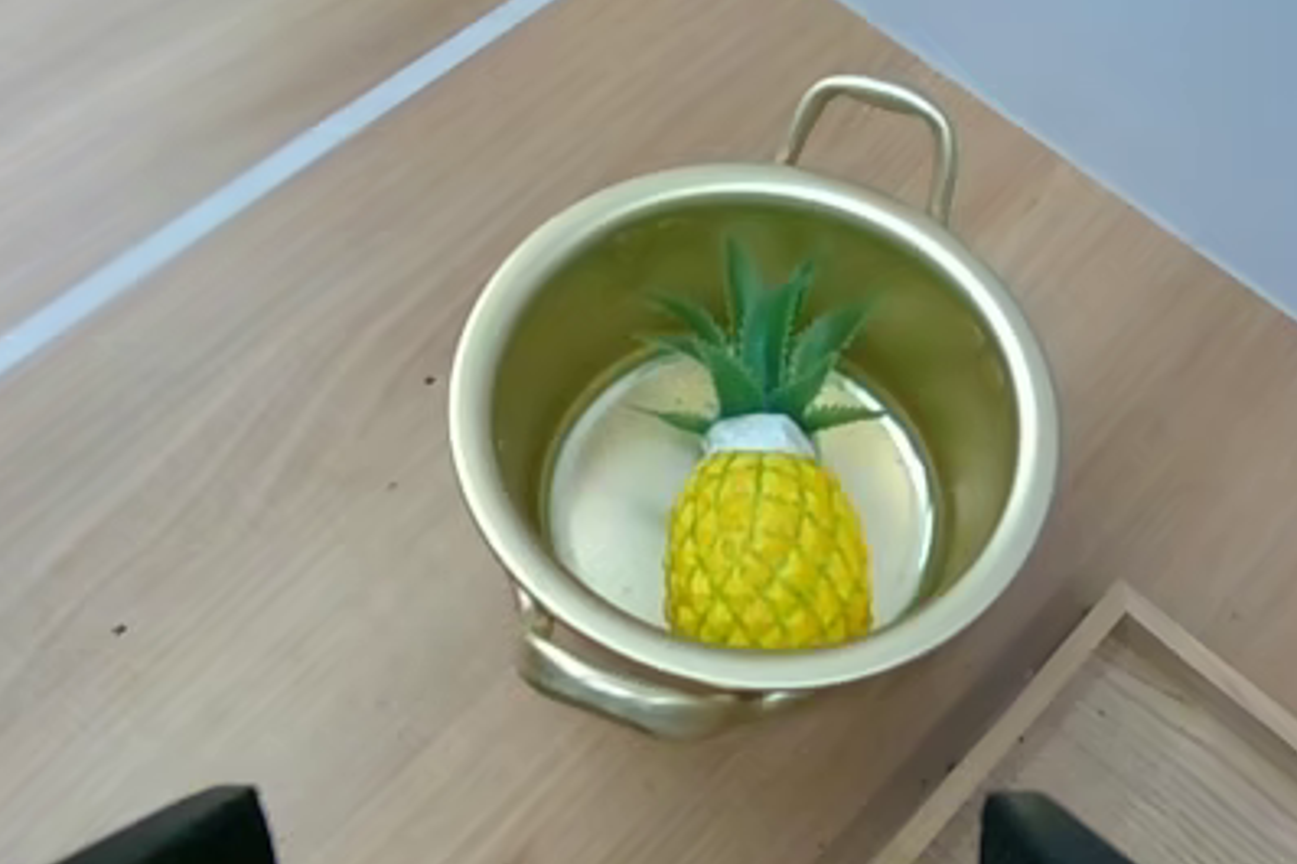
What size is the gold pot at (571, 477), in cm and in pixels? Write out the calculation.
Actual size ≈ 16.5 cm
Edge pixels: (481, 526), (1019, 309)
Size in the image = √((1019 − 481)² + (526 − 309)²) = 580 px
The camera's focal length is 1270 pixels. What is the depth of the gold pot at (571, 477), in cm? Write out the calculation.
Depth = focal length × actual size ÷ size in the image = 1270 × 16.5 ÷ 580 = 36.1 cm
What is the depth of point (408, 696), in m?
0.37
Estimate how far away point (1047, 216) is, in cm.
47.9
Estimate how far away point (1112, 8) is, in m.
0.43
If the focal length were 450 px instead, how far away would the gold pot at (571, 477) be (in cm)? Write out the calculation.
Depth = focal length × actual size ÷ size in the image = 450 × 16.5 ÷ 580 = 12.8 cm
